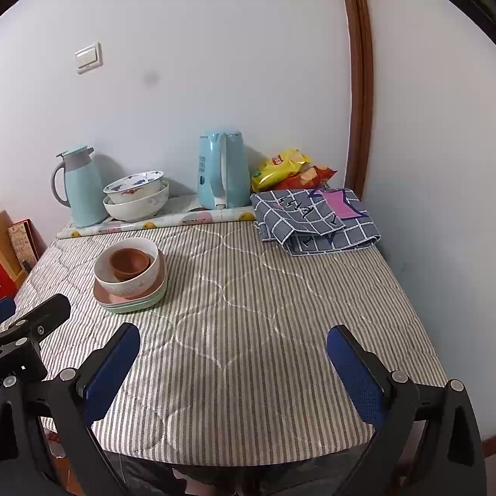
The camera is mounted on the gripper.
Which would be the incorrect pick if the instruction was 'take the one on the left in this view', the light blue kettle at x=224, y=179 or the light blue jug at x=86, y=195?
the light blue kettle
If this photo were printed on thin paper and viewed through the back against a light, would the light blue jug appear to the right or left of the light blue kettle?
right
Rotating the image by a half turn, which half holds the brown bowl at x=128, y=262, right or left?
right
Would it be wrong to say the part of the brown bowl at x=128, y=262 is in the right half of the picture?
yes
